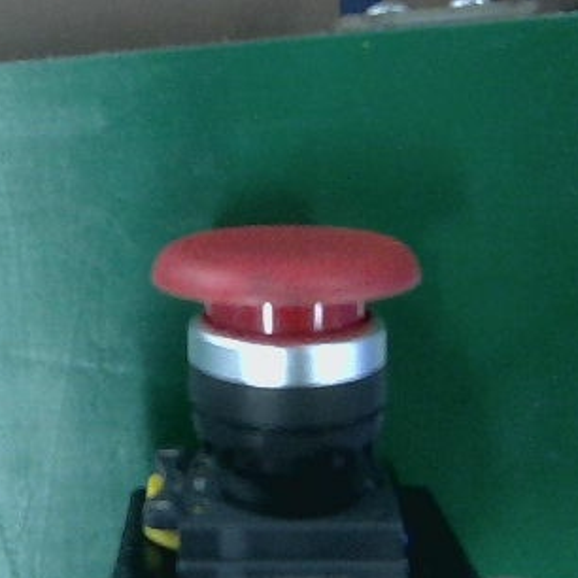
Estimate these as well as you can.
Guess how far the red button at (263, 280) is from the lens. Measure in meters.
0.134
